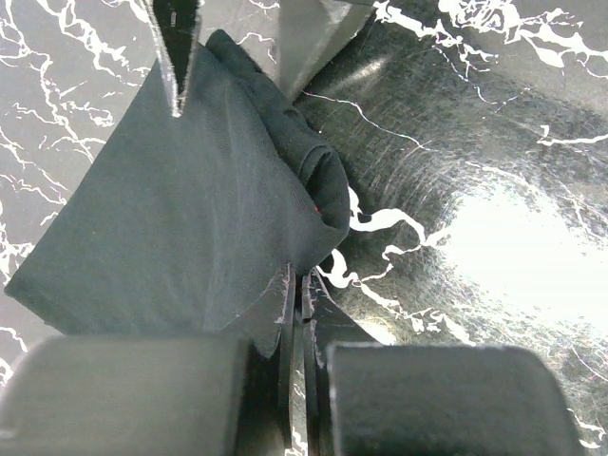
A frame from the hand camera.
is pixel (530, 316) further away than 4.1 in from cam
yes
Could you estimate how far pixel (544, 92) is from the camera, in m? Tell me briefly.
The range from the camera to pixel (544, 92) is 0.206 m.
